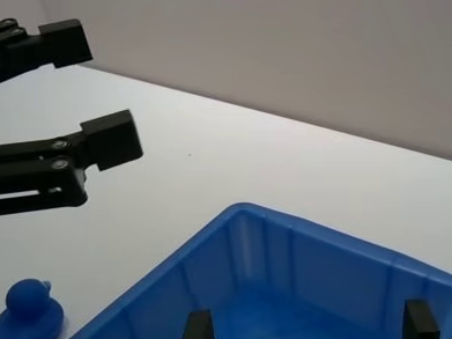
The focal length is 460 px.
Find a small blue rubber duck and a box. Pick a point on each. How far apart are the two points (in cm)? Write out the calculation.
Small blue rubber duck: at (23, 324), depth ≈ 31.5 cm
Box: at (356, 249), depth ≈ 29.8 cm
Gap across the image ≈ 23.6 cm
Depth gap = 31.5 - 29.8 = 1.7 cm
Straight-line distance = sqrt(gap across the image^2 + depth gap^2) = sqrt(23.6^2 + 1.7^2) = 23.7 cm
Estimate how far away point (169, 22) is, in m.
0.654
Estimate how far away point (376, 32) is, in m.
0.498
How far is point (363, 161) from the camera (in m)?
0.522
